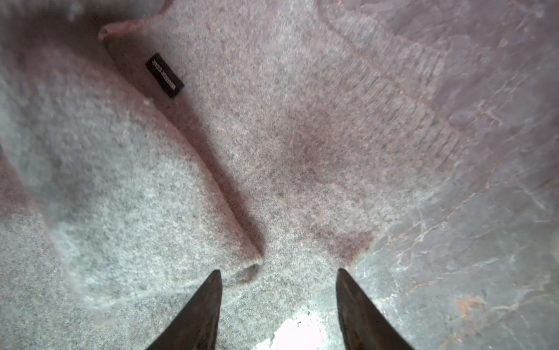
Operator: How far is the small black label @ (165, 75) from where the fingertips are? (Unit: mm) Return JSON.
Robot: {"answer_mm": 181}
